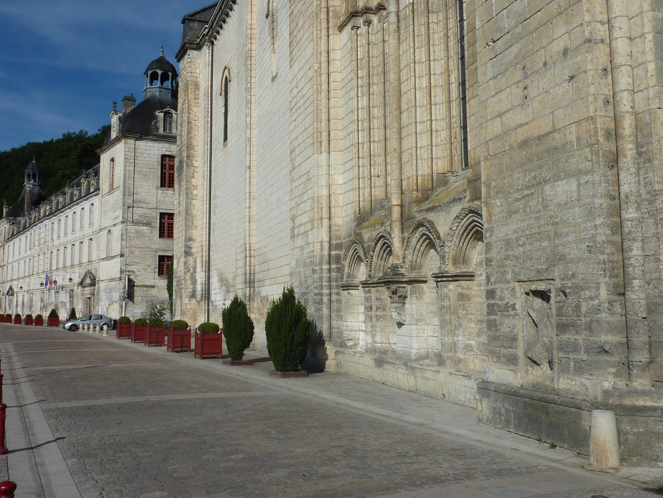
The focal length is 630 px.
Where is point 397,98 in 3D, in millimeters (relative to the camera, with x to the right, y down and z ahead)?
(1306, -3002, 12662)

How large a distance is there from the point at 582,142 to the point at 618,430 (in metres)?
2.91

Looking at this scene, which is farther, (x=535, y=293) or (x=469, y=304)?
(x=469, y=304)

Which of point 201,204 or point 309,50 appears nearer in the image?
point 309,50

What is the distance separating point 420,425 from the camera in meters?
8.18

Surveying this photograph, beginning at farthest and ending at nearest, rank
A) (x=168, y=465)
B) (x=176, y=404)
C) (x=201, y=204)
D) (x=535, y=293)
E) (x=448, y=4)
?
(x=201, y=204), (x=448, y=4), (x=176, y=404), (x=535, y=293), (x=168, y=465)

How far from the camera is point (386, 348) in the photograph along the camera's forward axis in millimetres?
12549

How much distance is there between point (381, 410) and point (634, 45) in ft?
18.6

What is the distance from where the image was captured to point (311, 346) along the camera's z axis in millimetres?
15333

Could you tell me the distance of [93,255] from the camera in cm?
4381

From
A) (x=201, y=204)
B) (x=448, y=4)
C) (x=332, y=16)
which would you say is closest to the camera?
(x=448, y=4)

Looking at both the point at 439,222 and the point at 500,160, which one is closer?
the point at 500,160

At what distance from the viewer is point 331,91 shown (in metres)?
15.5

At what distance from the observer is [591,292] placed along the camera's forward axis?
6629 millimetres

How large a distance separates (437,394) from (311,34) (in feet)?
31.6

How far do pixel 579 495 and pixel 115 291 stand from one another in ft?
123

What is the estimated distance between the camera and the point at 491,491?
5.24m

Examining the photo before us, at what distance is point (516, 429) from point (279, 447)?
278 centimetres

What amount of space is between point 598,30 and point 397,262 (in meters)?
5.86

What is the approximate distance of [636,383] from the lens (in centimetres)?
629

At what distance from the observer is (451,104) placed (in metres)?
11.7

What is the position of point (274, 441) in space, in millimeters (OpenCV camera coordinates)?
(-636, 2153, 7059)

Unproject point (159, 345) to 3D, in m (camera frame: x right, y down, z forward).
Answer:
(-6.75, 3.76, 24.49)
